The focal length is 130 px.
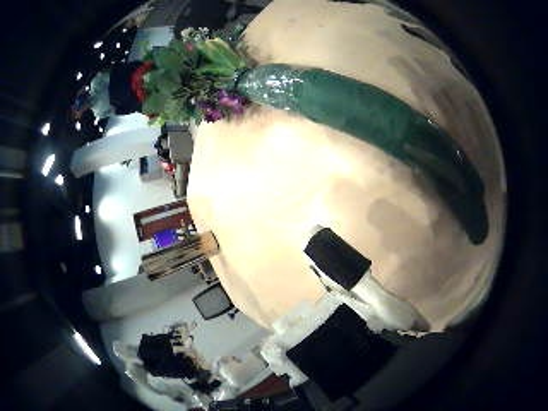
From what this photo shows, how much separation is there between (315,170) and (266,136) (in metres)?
0.086

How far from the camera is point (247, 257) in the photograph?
0.987 feet

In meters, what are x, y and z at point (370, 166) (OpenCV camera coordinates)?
(0.087, -0.031, 0.092)

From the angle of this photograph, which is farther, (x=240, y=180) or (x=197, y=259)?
(x=197, y=259)

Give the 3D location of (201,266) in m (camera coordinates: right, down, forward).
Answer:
(-0.741, 0.685, 1.198)

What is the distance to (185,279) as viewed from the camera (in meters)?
1.865

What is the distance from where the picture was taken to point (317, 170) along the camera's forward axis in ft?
0.424

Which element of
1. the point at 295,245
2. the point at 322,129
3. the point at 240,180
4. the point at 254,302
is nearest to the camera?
the point at 322,129

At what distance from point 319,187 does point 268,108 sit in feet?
0.410

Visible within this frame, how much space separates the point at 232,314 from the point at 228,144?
2109 mm

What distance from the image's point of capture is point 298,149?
13.8 centimetres

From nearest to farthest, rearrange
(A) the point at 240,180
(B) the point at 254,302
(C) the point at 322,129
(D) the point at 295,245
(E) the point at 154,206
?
(C) the point at 322,129 < (D) the point at 295,245 < (A) the point at 240,180 < (B) the point at 254,302 < (E) the point at 154,206

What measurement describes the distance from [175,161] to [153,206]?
6.511ft

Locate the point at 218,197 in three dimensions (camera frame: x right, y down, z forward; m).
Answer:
(-0.141, -0.012, 0.336)

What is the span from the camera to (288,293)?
0.723 ft

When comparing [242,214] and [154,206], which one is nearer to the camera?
[242,214]

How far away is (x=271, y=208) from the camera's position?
0.640ft

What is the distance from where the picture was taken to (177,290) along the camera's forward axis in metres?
1.694

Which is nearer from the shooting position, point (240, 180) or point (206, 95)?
point (206, 95)

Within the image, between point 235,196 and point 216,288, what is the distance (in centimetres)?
203.6

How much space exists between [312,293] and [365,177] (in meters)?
0.187

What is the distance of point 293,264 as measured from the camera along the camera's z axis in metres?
0.190

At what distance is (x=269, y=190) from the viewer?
0.188 metres
